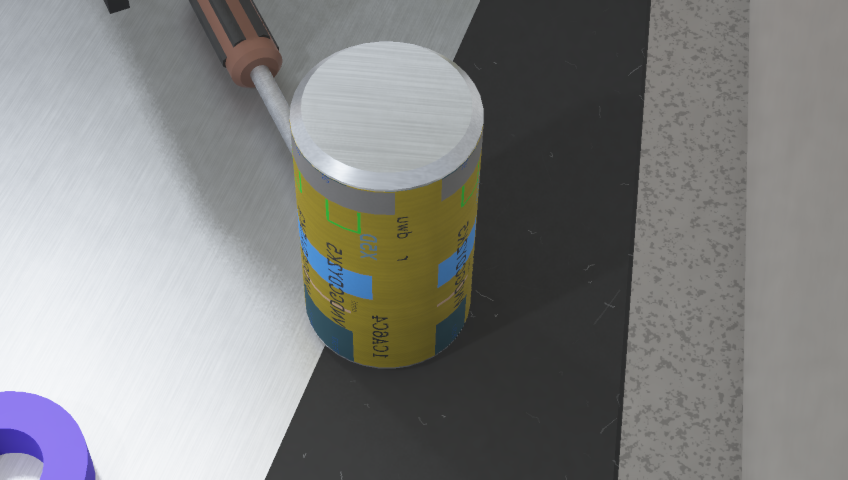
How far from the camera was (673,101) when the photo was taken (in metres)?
1.786

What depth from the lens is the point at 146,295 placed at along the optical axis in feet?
2.024

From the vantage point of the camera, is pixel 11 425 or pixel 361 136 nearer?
pixel 361 136

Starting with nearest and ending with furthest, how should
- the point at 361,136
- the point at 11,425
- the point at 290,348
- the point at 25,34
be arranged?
the point at 361,136 → the point at 11,425 → the point at 290,348 → the point at 25,34

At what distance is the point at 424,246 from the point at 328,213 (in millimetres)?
36

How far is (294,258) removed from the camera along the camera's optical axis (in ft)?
2.062

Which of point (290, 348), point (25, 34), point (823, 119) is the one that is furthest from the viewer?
point (823, 119)

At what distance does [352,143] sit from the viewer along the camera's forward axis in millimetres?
507

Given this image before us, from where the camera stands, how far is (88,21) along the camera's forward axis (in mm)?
704

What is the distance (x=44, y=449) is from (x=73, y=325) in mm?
68

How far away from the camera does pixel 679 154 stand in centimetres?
174.0

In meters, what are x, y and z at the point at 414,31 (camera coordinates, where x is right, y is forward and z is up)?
(-0.004, 0.704, 0.096)

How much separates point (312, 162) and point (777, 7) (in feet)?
4.039

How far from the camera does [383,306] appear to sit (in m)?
0.558

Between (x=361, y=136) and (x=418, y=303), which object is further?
(x=418, y=303)

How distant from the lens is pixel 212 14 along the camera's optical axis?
0.679m

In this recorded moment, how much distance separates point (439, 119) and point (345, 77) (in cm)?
3.7

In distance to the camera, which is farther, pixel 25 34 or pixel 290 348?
pixel 25 34

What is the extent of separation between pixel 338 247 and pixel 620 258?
0.482 ft

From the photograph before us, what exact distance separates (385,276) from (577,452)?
0.345ft

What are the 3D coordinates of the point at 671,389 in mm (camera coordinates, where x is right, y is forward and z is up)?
(252, 1561, -152)

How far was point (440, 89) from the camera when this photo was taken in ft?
1.712

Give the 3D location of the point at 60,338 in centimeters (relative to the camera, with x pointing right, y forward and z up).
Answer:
(-14.4, 60.4, -3.9)
